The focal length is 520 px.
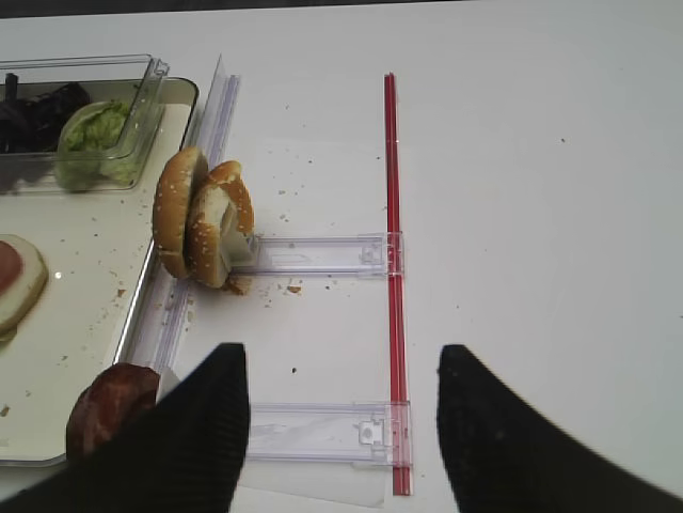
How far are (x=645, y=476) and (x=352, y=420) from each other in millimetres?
172

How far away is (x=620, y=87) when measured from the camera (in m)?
0.501

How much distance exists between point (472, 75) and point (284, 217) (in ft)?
0.818

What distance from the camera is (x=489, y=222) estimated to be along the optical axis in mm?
415

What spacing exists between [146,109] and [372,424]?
33.1 centimetres

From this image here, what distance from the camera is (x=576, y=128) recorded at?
1.546ft

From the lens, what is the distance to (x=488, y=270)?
1.274 ft

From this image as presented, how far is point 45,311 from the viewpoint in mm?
394

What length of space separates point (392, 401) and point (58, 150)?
1.170ft

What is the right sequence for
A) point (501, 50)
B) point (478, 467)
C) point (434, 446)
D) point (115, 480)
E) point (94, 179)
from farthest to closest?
1. point (501, 50)
2. point (94, 179)
3. point (434, 446)
4. point (478, 467)
5. point (115, 480)

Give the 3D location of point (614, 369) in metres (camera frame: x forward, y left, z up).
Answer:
(0.340, -0.175, -0.083)

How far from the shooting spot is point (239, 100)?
528 millimetres

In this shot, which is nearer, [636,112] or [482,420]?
[482,420]

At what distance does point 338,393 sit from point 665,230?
0.908 feet

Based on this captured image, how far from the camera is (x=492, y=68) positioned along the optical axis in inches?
20.84

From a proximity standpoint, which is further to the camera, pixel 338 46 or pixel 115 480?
pixel 338 46

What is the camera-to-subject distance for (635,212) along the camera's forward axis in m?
0.412

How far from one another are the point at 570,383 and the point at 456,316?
82 mm

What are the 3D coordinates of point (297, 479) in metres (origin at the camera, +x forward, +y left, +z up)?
(0.315, 0.028, -0.143)

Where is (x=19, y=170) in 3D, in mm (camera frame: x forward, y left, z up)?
(469, 290, 62)

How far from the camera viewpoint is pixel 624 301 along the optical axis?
1.204 ft

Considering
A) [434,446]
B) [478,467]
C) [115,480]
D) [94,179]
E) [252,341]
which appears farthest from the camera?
[94,179]

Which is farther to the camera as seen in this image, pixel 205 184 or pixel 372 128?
pixel 372 128
